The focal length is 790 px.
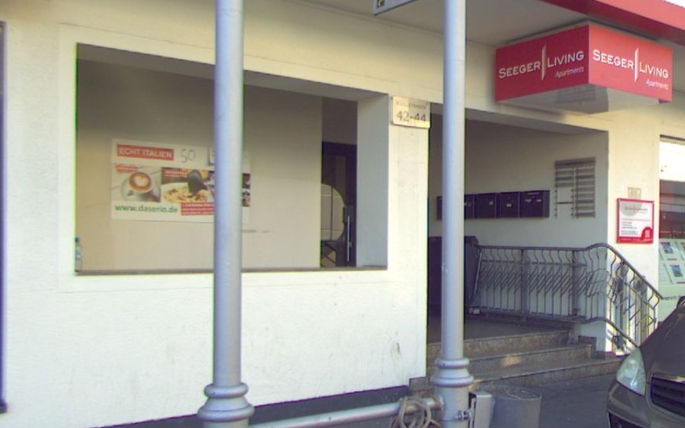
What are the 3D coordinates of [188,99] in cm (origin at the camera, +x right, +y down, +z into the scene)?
(-147, -108, 828)

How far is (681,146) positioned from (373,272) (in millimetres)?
6544

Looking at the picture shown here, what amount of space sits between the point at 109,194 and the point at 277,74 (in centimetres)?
224

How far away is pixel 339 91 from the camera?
719 centimetres

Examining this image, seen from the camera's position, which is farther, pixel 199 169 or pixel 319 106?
pixel 319 106

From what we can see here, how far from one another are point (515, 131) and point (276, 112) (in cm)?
315

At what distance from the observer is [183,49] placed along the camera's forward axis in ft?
20.1

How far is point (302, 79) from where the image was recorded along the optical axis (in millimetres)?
6742

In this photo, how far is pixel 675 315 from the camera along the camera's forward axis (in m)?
5.02

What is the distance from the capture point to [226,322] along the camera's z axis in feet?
20.5

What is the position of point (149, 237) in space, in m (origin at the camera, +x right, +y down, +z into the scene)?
(-1.79, 0.22, 8.02)

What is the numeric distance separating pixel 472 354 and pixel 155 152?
365cm

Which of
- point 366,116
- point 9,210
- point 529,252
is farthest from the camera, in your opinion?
point 529,252

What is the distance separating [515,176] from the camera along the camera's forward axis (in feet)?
32.8

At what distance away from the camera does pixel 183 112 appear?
27.1 feet

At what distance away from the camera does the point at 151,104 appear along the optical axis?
809 cm

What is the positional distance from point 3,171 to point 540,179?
613 cm

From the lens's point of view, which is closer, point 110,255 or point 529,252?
point 110,255

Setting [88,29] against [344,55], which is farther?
[344,55]

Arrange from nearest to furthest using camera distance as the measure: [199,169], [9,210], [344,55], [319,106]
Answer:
[9,210] → [344,55] → [199,169] → [319,106]

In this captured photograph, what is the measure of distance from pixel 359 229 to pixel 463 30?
4.66 meters

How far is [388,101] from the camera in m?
7.08

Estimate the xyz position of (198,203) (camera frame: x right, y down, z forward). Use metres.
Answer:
(-1.38, -0.09, 8.29)
